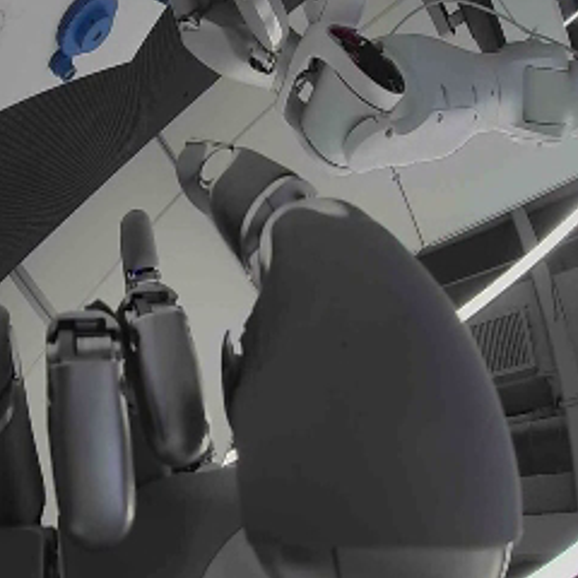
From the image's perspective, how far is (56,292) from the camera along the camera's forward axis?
3.629 ft

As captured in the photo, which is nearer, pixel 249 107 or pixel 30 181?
pixel 30 181

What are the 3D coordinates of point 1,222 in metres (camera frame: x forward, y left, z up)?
(0.387, 0.460, 0.088)

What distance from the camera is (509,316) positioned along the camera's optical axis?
2.511 meters

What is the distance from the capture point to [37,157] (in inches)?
13.99

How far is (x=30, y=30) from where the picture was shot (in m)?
0.163

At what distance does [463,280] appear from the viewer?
2.625 metres

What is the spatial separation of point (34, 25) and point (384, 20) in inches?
58.35

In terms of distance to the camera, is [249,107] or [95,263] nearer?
[95,263]

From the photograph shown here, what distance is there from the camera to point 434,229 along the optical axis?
1.649m

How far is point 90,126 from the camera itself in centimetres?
45.7

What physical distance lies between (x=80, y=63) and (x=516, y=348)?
10.148 ft

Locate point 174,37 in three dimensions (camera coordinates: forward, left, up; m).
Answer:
(0.452, 0.175, 0.334)

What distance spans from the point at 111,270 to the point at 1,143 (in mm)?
1139

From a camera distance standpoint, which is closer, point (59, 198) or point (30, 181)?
point (30, 181)

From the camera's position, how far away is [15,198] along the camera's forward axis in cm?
38.1

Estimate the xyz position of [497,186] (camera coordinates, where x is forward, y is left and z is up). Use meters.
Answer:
(1.468, -1.062, 0.397)

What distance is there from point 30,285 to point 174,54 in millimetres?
1004

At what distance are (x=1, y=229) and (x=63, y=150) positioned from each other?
16.1cm

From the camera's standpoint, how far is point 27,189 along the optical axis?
0.399 meters

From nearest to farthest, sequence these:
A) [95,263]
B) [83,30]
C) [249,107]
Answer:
[83,30] < [95,263] < [249,107]

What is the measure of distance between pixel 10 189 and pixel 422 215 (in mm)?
1689

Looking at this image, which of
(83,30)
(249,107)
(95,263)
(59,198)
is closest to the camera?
(83,30)
